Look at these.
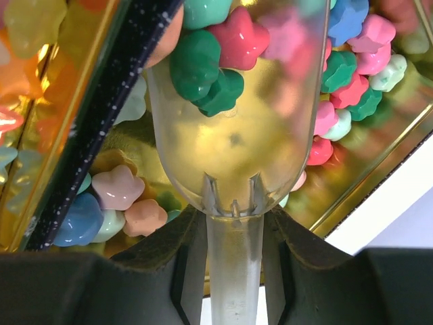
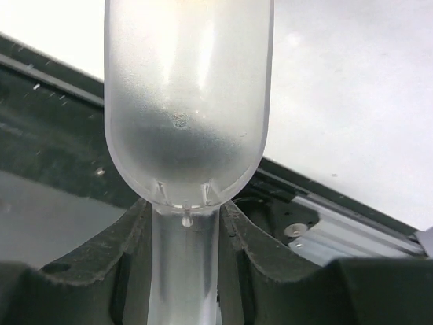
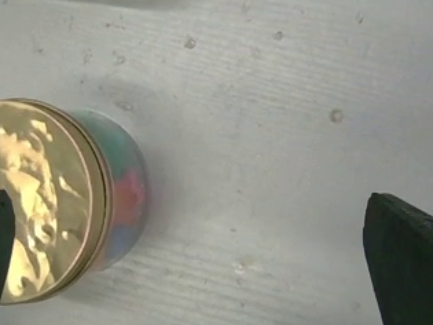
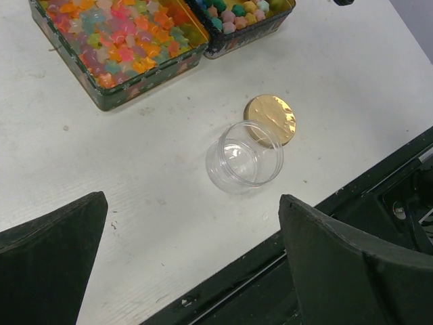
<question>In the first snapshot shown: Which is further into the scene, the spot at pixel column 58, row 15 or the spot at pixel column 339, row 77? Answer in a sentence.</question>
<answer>Of the spot at pixel column 58, row 15 and the spot at pixel column 339, row 77, the more remote from the camera is the spot at pixel column 339, row 77.</answer>
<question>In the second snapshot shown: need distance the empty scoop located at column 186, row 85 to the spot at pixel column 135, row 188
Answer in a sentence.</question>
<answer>The Euclidean distance from the empty scoop located at column 186, row 85 to the spot at pixel column 135, row 188 measures 41 mm.</answer>
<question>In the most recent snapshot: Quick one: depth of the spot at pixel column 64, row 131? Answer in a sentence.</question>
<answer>From where the picture was taken, the spot at pixel column 64, row 131 is about 341 mm away.</answer>
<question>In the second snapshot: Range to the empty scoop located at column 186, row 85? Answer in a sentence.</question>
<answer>The distance from the camera to the empty scoop located at column 186, row 85 is 114 mm.</answer>
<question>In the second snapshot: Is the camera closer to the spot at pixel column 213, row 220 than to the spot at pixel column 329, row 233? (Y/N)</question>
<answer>Y</answer>
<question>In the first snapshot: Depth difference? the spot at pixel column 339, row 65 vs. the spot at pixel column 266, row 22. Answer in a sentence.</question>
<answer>The depth of the spot at pixel column 339, row 65 exceeds that of the spot at pixel column 266, row 22 by 36 mm.</answer>
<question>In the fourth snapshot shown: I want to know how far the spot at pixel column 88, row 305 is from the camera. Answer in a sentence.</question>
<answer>In camera coordinates, the spot at pixel column 88, row 305 has a depth of 299 mm.</answer>
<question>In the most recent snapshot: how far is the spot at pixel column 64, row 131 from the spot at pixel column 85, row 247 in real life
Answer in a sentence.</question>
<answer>A straight line from the spot at pixel column 85, row 247 to the spot at pixel column 64, row 131 would be 266 mm long.</answer>
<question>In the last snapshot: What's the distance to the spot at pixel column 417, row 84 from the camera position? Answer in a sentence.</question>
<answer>The depth of the spot at pixel column 417, row 84 is 623 mm.</answer>
